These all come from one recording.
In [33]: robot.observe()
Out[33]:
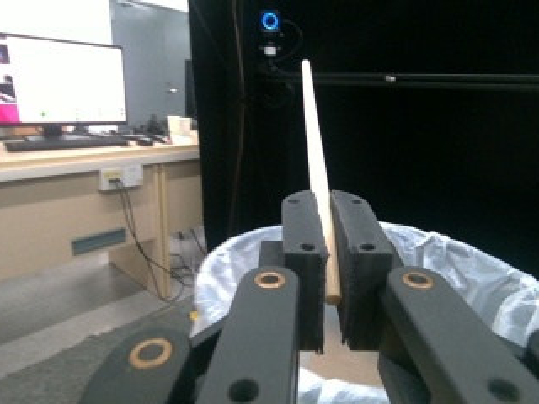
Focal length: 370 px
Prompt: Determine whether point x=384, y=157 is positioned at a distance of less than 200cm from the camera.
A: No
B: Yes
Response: B

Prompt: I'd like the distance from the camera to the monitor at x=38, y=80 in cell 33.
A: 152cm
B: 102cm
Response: A

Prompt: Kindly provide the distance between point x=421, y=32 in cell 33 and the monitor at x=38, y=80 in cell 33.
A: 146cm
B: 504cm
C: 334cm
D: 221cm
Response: A

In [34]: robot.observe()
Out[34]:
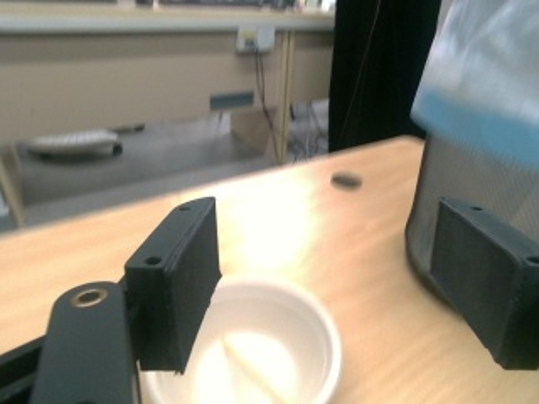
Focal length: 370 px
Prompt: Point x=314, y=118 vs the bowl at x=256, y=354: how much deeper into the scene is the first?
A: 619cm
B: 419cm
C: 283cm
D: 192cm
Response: D

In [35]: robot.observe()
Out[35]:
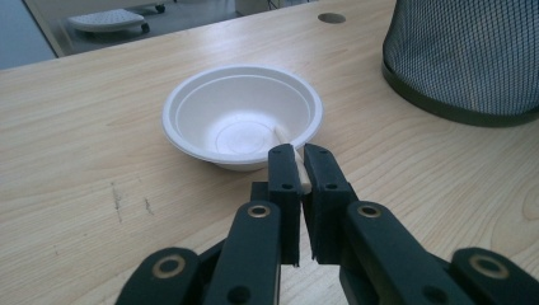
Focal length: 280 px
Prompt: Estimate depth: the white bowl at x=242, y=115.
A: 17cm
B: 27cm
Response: B

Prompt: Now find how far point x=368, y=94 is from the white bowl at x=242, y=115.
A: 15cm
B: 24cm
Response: A

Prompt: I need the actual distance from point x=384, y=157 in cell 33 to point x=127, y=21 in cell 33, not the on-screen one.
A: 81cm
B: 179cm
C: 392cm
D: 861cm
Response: C

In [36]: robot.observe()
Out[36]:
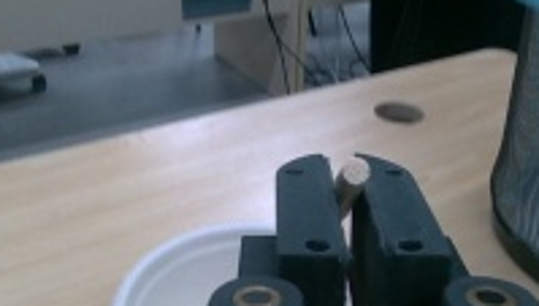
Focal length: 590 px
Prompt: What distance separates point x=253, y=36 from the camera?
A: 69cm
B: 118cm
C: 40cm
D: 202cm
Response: D

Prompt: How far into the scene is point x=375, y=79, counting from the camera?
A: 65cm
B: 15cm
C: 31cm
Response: A

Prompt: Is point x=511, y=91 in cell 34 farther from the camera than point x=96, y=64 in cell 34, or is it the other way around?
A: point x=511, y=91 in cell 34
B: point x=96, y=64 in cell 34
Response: B

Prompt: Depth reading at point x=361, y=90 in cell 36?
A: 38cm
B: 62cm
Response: B

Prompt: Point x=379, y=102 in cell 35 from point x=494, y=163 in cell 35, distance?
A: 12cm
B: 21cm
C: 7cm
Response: A

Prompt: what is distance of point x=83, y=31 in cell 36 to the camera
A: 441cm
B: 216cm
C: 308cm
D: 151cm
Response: D

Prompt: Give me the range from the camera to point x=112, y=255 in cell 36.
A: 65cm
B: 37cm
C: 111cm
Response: B

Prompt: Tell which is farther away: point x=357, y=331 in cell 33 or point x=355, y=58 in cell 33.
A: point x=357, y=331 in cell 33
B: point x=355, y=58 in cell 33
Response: B

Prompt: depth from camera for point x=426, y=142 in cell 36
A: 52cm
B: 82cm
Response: A

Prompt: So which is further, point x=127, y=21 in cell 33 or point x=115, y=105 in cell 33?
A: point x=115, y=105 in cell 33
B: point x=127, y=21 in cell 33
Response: B

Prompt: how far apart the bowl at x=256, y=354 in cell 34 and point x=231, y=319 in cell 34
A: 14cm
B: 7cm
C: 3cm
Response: C

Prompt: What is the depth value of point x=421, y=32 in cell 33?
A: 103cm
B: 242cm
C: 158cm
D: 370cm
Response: A

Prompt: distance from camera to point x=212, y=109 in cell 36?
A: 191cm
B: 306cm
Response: A

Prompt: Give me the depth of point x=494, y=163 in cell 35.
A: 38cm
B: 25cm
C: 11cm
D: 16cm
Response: B

